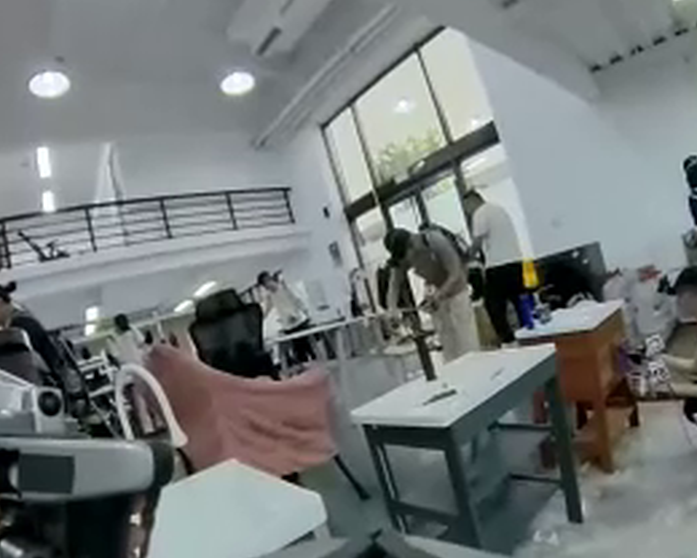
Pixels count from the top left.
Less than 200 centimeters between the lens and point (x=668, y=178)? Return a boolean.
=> False
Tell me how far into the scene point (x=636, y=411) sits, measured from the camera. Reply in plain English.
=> Close to 189 centimeters.
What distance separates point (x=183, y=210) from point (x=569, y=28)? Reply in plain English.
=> Roughly 618 centimeters in a straight line.
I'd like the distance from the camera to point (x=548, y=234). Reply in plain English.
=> That's 440 centimeters.
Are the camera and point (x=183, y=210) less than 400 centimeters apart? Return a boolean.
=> False
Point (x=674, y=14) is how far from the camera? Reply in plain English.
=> Looks like 267 centimeters.
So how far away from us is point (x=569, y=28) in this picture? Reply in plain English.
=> The camera is 288 centimeters from point (x=569, y=28).
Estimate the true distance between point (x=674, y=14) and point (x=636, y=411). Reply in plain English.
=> approx 346 centimeters
